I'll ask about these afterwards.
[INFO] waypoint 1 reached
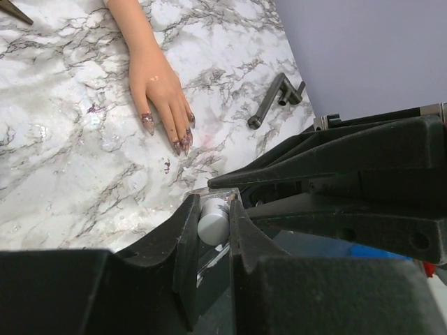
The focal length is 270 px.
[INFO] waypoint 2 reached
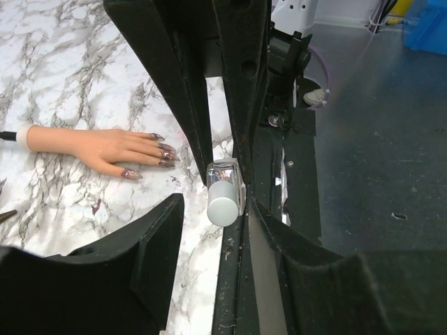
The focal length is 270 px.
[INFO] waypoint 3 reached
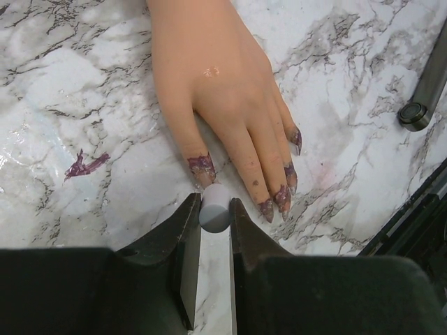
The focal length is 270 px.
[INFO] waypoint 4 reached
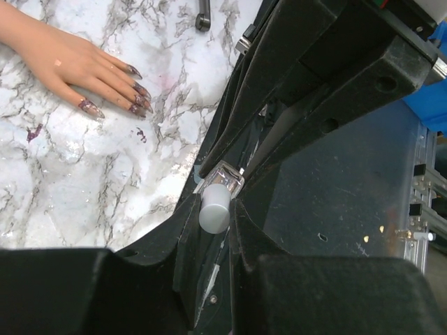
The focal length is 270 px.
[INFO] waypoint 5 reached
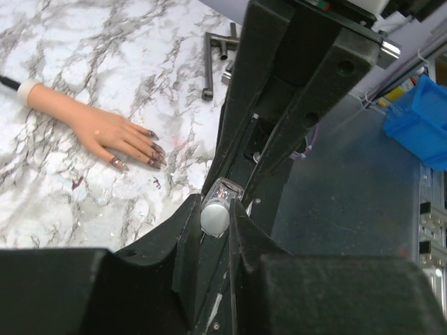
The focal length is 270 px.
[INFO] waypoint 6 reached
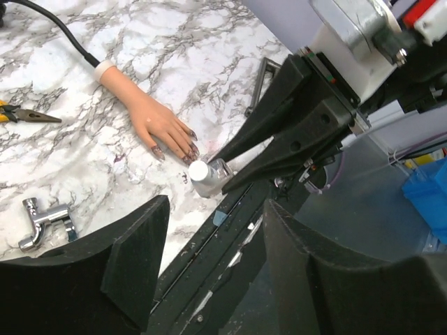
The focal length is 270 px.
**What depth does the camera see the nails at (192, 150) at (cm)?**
Approximately 57.6 cm

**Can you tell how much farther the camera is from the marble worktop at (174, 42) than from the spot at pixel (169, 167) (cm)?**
Approximately 9.9 cm

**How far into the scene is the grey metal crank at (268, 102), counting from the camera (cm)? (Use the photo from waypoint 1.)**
Approximately 62.4 cm

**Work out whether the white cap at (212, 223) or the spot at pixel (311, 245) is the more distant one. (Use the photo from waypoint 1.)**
The spot at pixel (311, 245)

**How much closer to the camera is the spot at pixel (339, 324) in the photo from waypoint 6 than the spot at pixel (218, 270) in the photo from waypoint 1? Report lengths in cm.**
42.8 cm

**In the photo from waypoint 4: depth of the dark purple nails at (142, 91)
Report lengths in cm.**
Approximately 40.8 cm

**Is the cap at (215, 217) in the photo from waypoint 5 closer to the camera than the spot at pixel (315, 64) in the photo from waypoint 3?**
Yes

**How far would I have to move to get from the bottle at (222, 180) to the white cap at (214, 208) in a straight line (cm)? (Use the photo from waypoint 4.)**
Approximately 4.0 cm

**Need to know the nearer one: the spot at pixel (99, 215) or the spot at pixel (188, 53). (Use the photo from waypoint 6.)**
The spot at pixel (99, 215)

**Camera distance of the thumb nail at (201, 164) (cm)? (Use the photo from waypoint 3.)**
Approximately 18.3 cm

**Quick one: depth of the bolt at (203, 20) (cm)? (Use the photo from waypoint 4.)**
Approximately 46.5 cm

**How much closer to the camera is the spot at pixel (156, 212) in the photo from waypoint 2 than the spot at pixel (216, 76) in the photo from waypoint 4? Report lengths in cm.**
37.1 cm

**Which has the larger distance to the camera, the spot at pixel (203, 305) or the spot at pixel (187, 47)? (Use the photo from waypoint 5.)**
The spot at pixel (187, 47)

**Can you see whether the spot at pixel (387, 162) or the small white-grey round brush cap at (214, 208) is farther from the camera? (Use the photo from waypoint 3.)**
The spot at pixel (387, 162)

